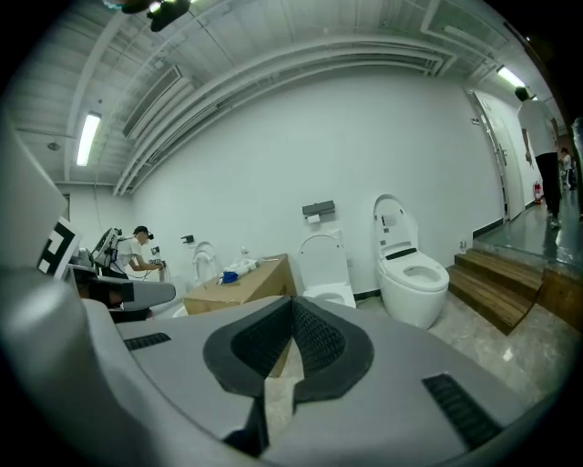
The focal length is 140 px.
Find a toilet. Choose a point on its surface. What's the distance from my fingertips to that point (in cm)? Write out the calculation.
Where the fingertips would meet: at (285, 293), depth ≈ 10.7 cm
Toilet: at (325, 273), depth ≈ 100.9 cm
Forward = object depth − fingertip depth = 100.9 − 10.7 = 90.2 cm
Right of the fingertips ≈ 24.9 cm
Down from the fingertips ≈ 28.4 cm
Straight-line distance = √(forward² + right² + down²) = √(90.2² + 24.9² + 28.4²) = 97.8 cm
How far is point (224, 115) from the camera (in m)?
1.35
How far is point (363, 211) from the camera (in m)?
1.19
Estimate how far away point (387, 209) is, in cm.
108.2
